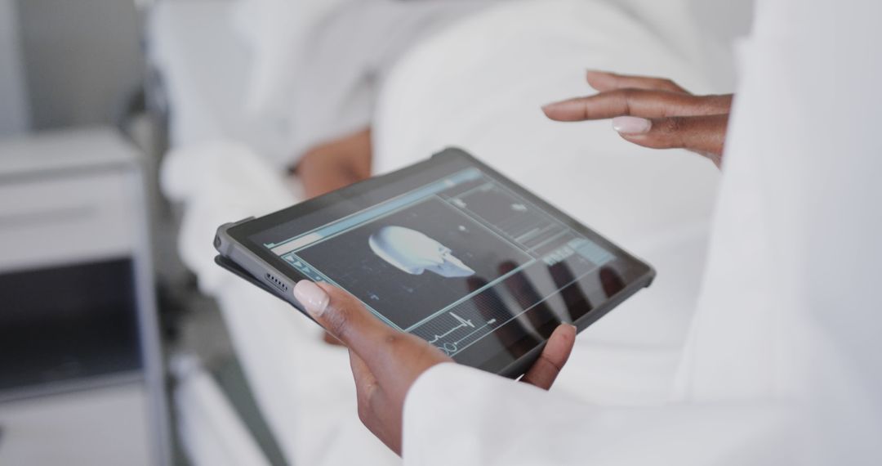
* **the tablet case near <510, 368> max extent:** 26 cm
